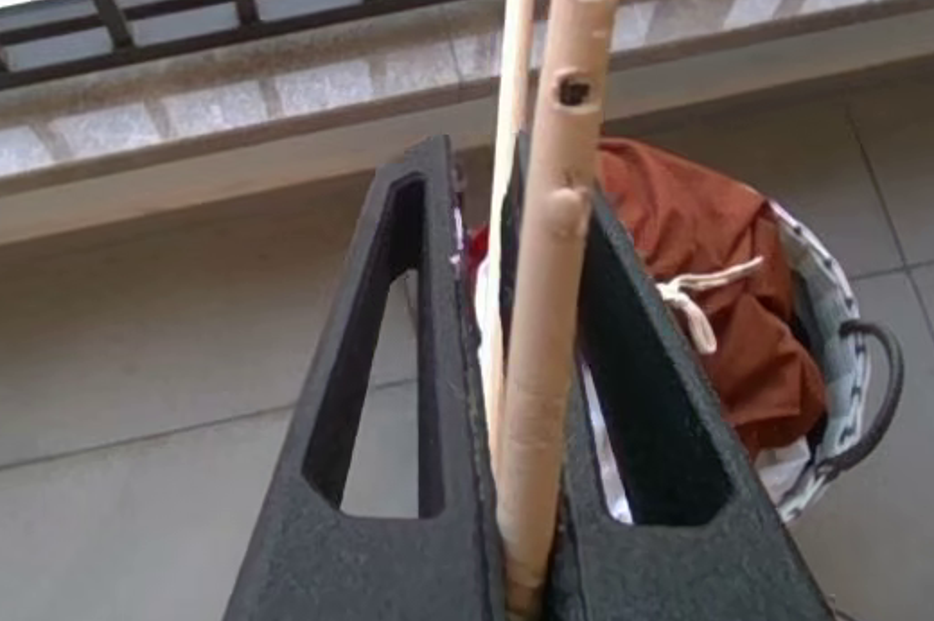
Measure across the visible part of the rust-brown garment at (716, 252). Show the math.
Physical size ≈ 26.8 cm
Edge pixels: (662, 151), (810, 430)
Apparent size = √((810 − 662)² + (430 − 151)²) = 316 px
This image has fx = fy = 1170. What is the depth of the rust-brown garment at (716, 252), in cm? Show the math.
Depth = focal length × physical size ÷ apparent size = 1170 × 26.8 ÷ 316 = 99.2 cm
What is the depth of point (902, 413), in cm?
135.5
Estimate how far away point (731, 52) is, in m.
1.321
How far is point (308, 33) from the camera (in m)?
1.232
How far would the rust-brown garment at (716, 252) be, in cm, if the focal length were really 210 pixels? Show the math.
Depth = focal length × physical size ÷ apparent size = 210 × 26.8 ÷ 316 = 17.8 cm
